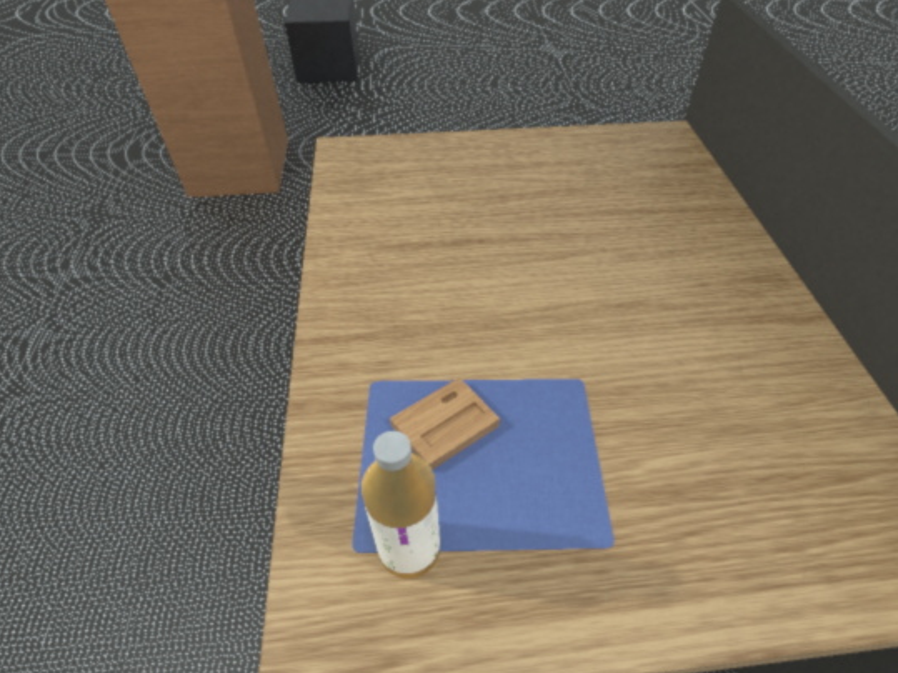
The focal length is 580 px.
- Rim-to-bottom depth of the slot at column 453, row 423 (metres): 0.008 meters
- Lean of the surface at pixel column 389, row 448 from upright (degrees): 90 degrees
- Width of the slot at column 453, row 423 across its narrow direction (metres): 0.021 meters
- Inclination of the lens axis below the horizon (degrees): 47 degrees
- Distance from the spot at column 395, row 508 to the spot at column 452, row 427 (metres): 0.233 meters
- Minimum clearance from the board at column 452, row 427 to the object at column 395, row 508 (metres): 0.063 meters
